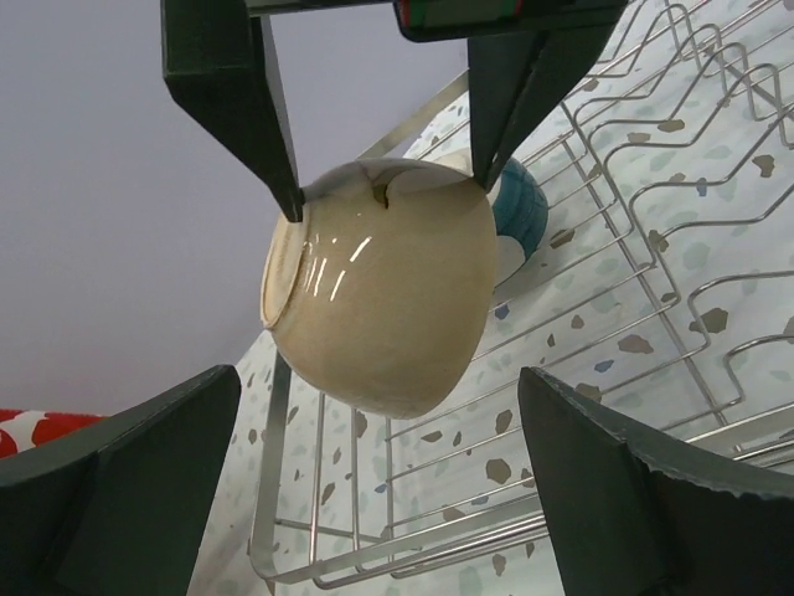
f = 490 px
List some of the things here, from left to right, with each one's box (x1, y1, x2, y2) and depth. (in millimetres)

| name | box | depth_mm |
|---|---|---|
| red and white cloth | [0, 410, 103, 458] | 276 |
| metal dish rack | [249, 0, 794, 589] | 378 |
| teal and white cup | [434, 149, 548, 286] | 325 |

